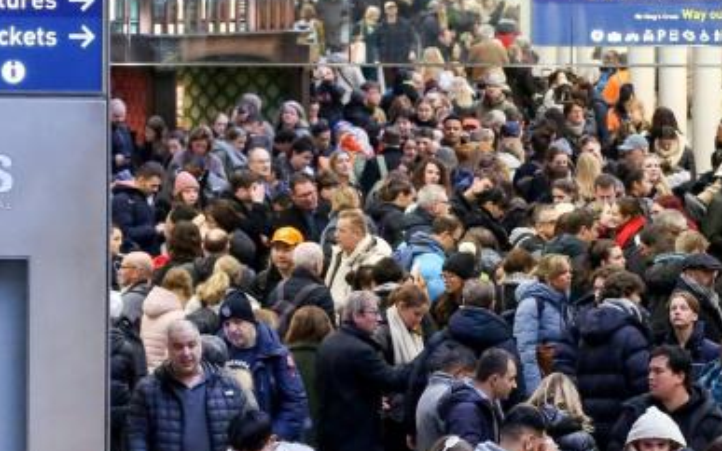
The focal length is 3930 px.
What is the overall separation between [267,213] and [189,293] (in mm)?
6665

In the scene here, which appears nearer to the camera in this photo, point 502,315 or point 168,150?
point 502,315

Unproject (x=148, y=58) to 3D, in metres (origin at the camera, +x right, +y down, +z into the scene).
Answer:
(-1.27, -1.00, 23.61)

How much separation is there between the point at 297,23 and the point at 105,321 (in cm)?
1154

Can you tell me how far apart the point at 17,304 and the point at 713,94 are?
91.6 ft

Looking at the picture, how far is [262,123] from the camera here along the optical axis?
32804 millimetres

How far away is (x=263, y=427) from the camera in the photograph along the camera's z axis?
14.2 m

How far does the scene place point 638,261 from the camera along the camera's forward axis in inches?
808

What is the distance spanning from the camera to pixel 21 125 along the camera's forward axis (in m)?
11.7

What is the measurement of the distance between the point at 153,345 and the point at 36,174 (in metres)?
6.56

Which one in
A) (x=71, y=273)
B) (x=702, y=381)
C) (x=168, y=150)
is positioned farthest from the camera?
(x=168, y=150)

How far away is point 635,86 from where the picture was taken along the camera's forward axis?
42.5 metres

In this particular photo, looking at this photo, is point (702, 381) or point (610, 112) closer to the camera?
point (702, 381)

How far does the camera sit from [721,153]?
107 feet

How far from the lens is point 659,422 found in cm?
1380

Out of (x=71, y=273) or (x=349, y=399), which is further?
(x=349, y=399)

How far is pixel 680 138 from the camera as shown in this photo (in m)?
32.0

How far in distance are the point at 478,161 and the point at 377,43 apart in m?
4.39

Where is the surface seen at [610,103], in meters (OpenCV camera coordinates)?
(2.41, -1.18, 37.87)

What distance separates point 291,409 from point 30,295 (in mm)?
5518

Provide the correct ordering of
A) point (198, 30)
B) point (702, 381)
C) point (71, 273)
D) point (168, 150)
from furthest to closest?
point (168, 150), point (198, 30), point (702, 381), point (71, 273)

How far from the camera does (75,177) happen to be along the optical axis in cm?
1168

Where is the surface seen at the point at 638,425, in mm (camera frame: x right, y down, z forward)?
(979, 707, 13814)
